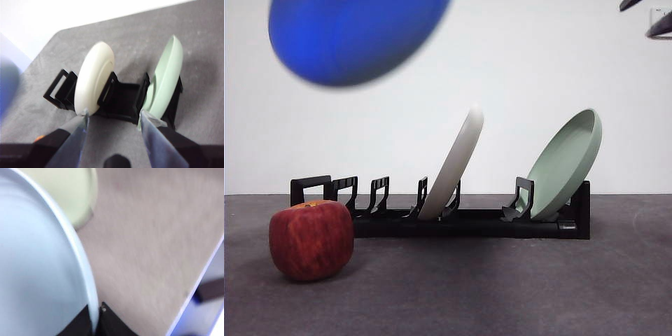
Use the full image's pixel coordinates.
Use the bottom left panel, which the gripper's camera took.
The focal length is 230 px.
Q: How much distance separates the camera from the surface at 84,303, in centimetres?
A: 13 cm
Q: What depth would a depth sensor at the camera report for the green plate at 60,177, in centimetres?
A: 45 cm
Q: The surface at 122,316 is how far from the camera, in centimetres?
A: 40 cm
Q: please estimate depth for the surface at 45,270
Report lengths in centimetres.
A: 15 cm
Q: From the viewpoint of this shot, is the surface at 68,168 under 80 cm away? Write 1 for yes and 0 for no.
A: 1
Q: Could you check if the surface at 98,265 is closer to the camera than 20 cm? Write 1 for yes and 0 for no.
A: 0
